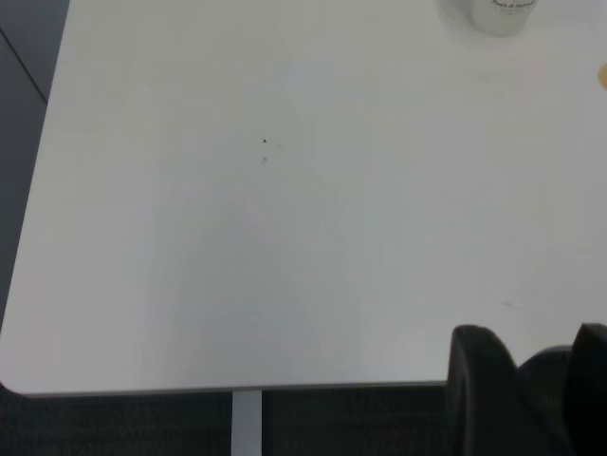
Depth to the spot at pixel (105, 158), please. Report lengths in mm.
558 millimeters
Camera distance of the spot at pixel (508, 75)? Report lengths in mm.
594 millimeters
Tell me if the spot at pixel (17, 333) is nearer to the camera than 340 millimeters.
no
